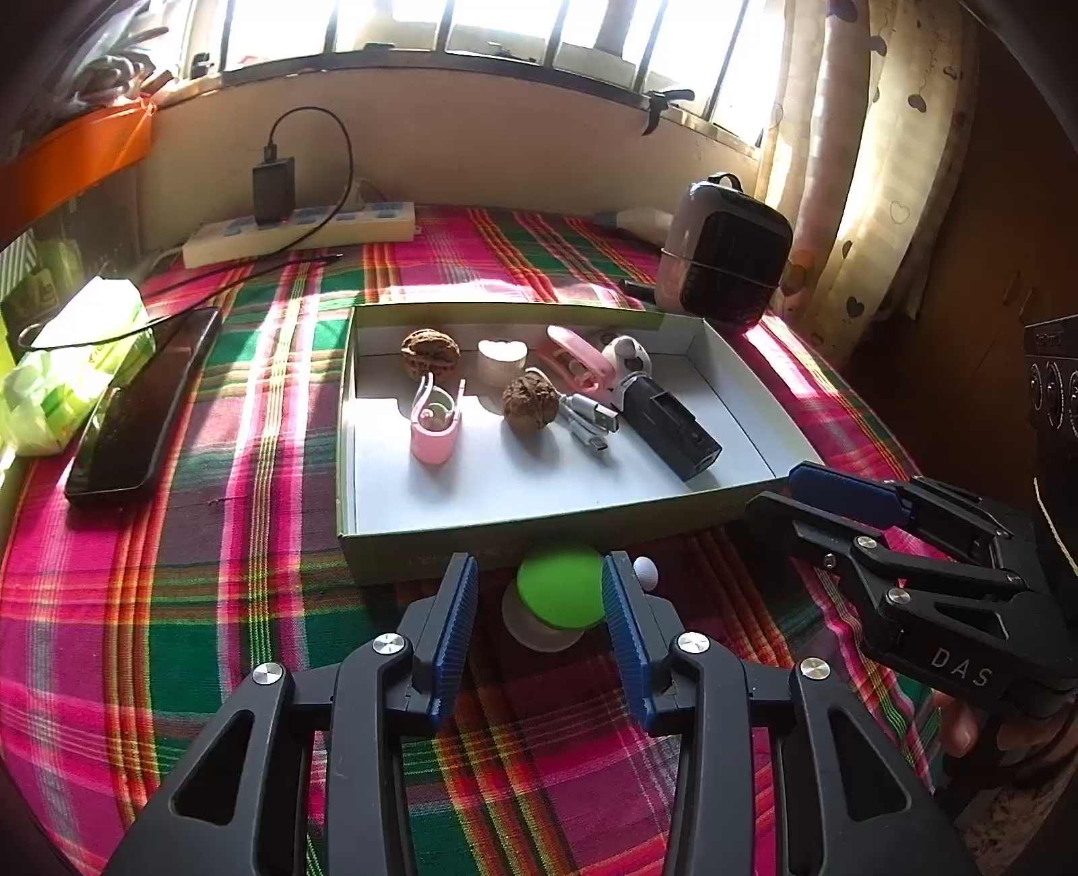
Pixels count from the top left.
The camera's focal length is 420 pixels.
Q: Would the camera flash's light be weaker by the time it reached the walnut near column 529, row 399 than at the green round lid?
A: yes
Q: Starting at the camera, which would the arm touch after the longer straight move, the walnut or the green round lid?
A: the walnut
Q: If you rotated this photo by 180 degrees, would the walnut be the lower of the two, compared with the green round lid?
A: yes
